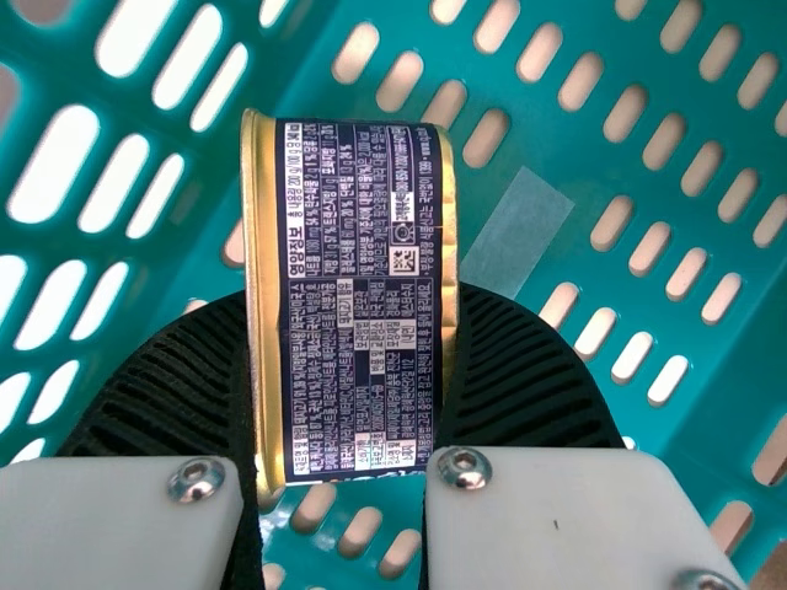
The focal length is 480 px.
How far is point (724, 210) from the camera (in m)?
0.181
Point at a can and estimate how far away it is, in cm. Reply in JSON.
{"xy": [358, 419], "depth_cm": 10.9}
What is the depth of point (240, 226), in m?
0.171
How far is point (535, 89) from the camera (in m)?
0.172
